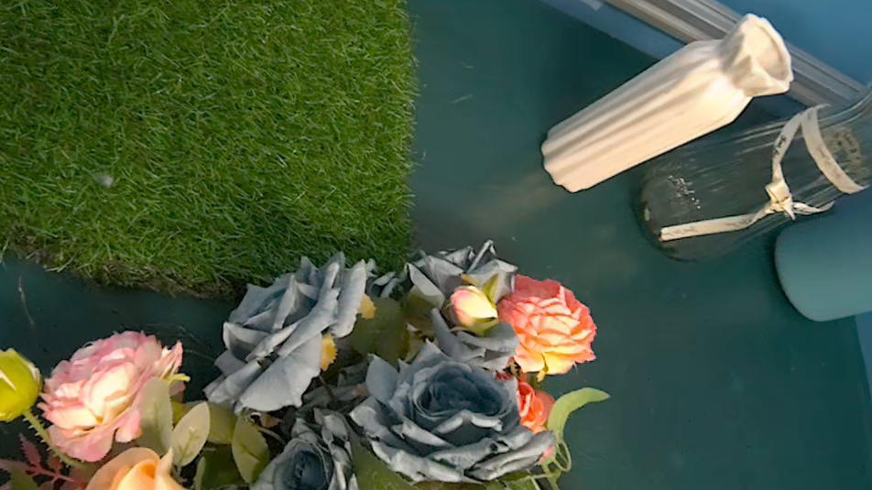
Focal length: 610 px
1. Tell me the width of the white ribbed vase at (698,90) in the real world. Answer in centimeters. Number only.
5.6
2. Can you measure the white ribbed vase at (698,90) to the white ribbon at (801,125), in centimeters? Number only.
11.3
